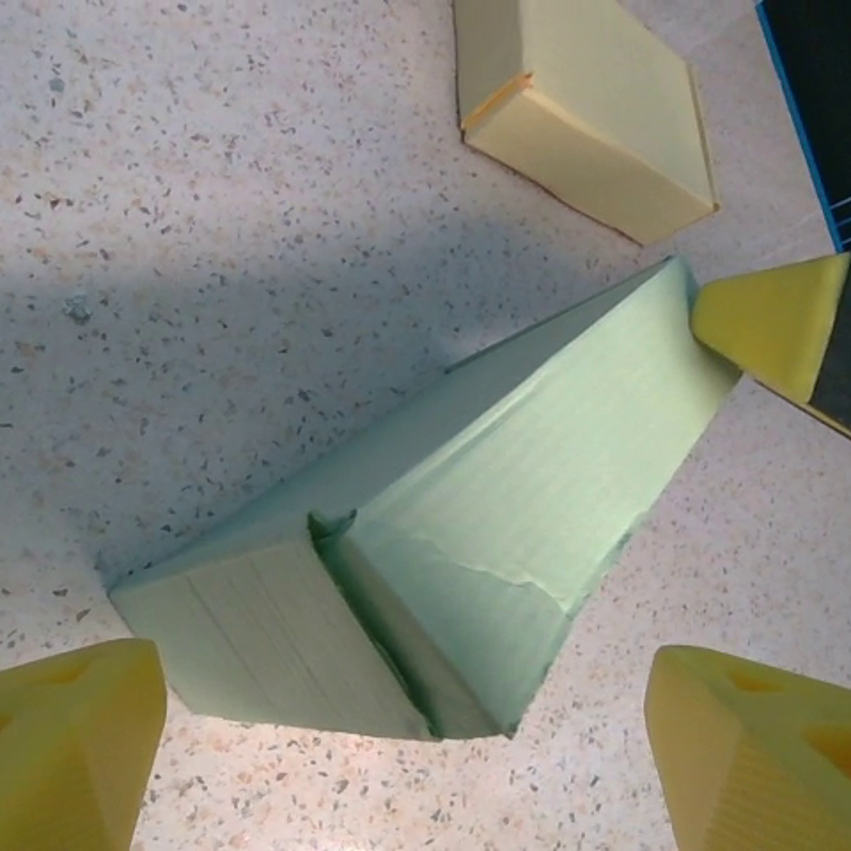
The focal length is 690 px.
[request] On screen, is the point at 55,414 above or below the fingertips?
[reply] The point at 55,414 appears above the fingertips in the photo.
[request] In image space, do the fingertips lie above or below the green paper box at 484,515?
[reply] The fingertips appear below the green paper box at 484,515 in the picture.
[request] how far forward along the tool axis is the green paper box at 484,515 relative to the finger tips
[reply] 0.03 meters more.
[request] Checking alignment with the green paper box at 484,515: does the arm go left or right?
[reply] From what I can see, right.
